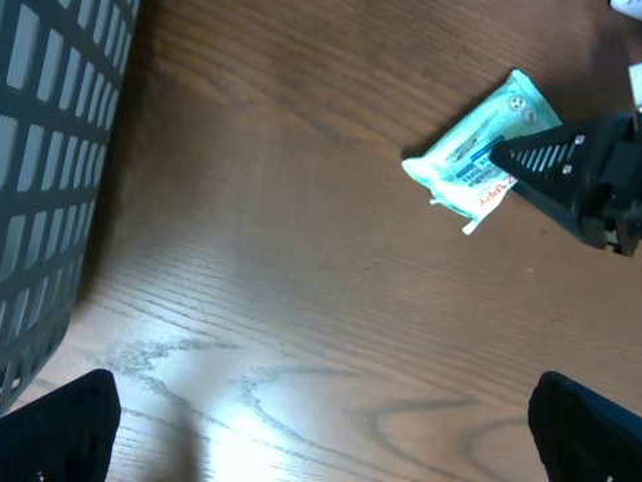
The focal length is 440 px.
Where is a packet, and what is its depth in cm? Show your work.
Position in the image: (468, 182)
Edge pixels: (433, 201), (547, 104)
Apparent span = √((547 − 433)² + (201 − 104)²) = 150 px
Physical span ≈ 12.2 cm
Distance = focal length × physical span ÷ apparent span = 440 × 12.2 ÷ 150 = 35.8 cm
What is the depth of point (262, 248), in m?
0.348
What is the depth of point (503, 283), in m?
0.391
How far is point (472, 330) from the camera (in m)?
0.390
